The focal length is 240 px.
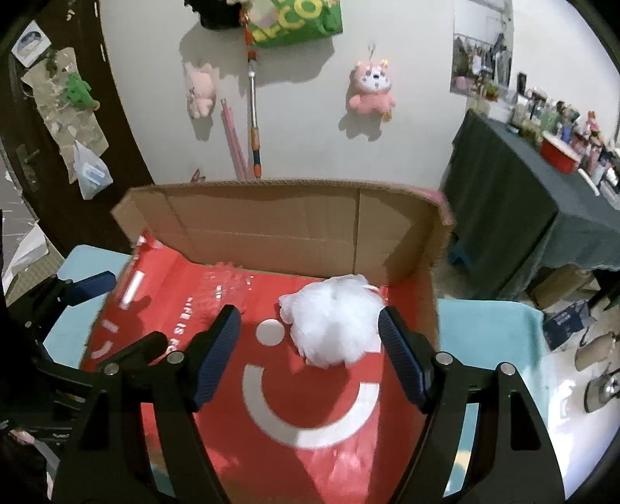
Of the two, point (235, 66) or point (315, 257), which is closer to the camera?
point (315, 257)

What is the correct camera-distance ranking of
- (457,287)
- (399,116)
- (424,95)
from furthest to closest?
(457,287), (399,116), (424,95)

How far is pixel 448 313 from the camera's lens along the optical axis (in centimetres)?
24.5

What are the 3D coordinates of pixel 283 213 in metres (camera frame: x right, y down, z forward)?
(-0.023, -0.032, 0.222)

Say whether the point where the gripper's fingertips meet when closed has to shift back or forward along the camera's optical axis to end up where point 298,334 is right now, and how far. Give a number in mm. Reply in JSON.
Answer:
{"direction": "forward", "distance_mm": 69}

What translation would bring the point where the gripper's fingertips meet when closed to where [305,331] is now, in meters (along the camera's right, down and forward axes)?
(-0.003, 0.035, 0.067)

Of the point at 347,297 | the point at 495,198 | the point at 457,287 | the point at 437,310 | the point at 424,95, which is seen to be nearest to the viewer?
the point at 437,310

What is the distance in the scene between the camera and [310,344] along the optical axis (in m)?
0.195

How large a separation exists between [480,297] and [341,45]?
3.445 ft

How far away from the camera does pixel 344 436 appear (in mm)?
169

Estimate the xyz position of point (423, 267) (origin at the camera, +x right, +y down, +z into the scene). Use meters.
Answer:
(0.113, 0.020, 0.214)

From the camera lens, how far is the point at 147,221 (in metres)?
0.274

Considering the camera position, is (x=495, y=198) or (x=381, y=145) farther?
(x=381, y=145)

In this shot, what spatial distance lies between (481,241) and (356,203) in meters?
0.746

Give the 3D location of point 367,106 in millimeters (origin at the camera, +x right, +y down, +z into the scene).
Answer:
(228, -534, 779)

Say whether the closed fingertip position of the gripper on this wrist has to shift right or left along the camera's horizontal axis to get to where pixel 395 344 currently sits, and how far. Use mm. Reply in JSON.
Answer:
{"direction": "right", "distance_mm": 35}

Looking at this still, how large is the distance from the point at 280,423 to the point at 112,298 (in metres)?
0.247

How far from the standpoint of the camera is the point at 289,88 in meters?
0.851

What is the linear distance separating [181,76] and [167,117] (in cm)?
27.2

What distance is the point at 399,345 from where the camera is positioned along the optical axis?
0.275 ft

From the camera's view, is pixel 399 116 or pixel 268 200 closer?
pixel 268 200

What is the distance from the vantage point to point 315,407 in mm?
192

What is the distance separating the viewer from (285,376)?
0.706ft

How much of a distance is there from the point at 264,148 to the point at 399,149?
646 millimetres

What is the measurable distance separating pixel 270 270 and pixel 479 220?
786 mm

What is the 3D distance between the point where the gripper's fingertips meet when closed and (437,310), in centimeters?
10.9

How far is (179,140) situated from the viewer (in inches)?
44.46
